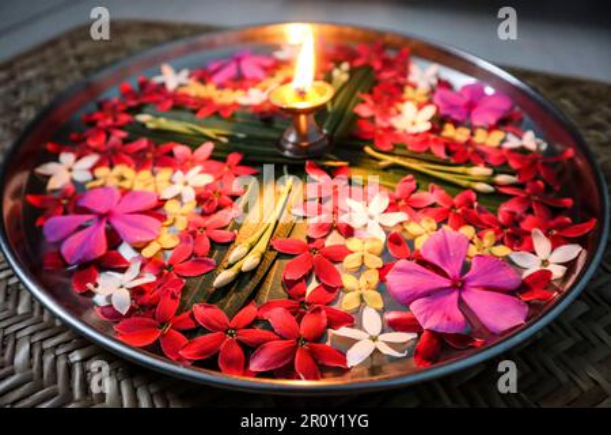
Operator: What distance is there between the lamp flame at pixel (304, 64) and the pink flower at pixel (456, 287)?
Robot: roughly 4.6in
Operator: Where along the depth axis is the white flower at pixel (372, 339), counting from the camera?
Robot: roughly 11.3in
Operator: Any idea how far the white flower at pixel (372, 339) is from the spot at pixel (452, 208)?
Robot: roughly 2.8in
Operator: Can you tell if the pink flower at pixel (456, 287) is closer to the camera than the spot at pixel (141, 117)? Answer yes or no.
Robot: yes
